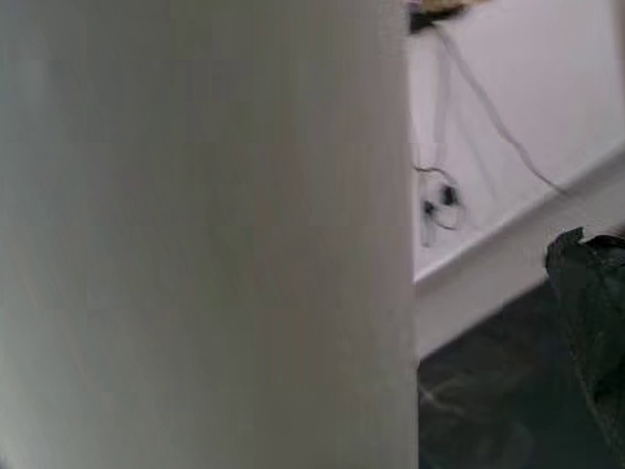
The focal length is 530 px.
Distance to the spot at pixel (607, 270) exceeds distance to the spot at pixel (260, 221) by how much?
Relative to the spot at pixel (260, 221), the spot at pixel (607, 270) is further back by 0.9 in.
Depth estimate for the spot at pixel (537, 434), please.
The distance between the lens and the spot at pixel (537, 434) is 13.6 in.
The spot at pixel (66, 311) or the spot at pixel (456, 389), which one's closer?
Out of the spot at pixel (456, 389) and the spot at pixel (66, 311), closest to the camera is the spot at pixel (66, 311).
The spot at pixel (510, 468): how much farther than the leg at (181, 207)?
Along the optical axis, the spot at pixel (510, 468) lies beyond the leg at (181, 207) by 11.1 in.
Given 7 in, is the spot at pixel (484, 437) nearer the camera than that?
No
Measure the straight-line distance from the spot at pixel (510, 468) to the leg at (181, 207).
The Euclidean distance from the spot at pixel (510, 468) to the leg at (181, 207) measures 13.7 in.
